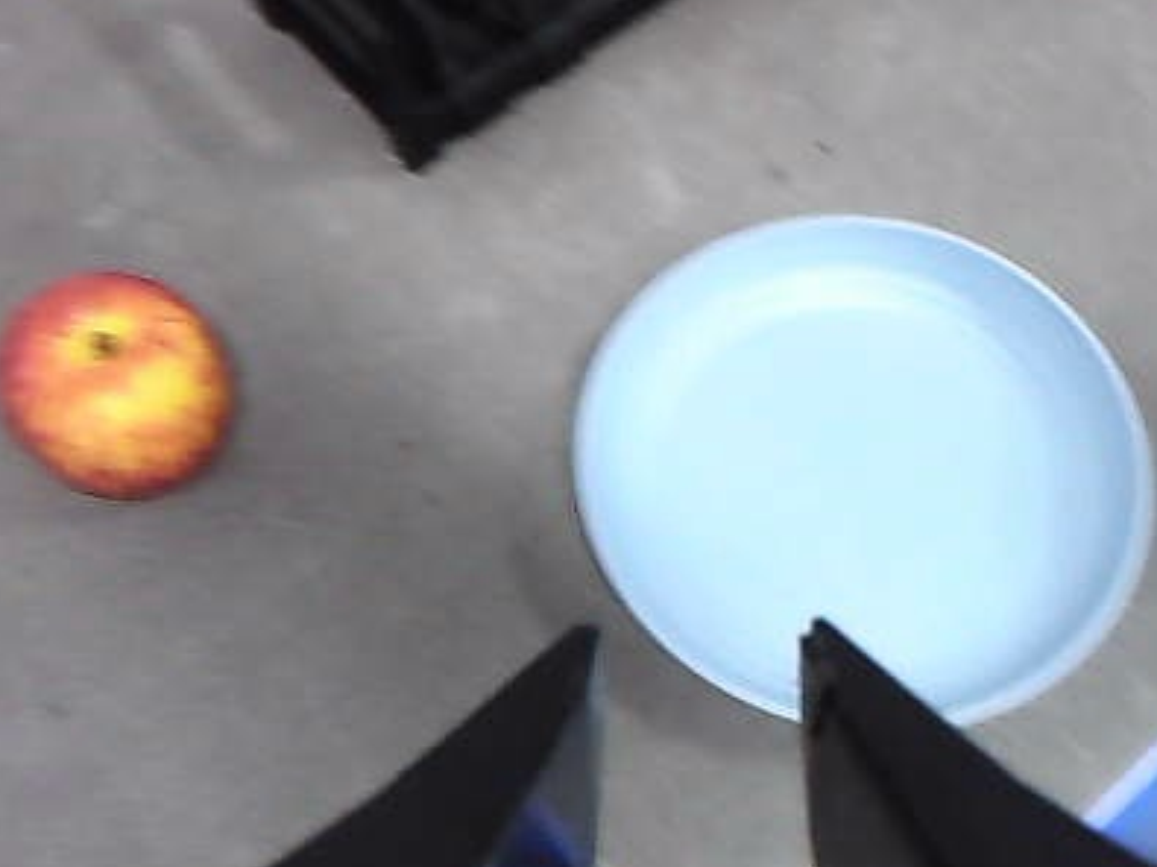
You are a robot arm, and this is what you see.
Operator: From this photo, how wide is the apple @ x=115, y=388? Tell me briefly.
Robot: roughly 81 millimeters
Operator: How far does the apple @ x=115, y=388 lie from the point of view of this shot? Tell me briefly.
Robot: Roughly 442 millimeters from the viewpoint.
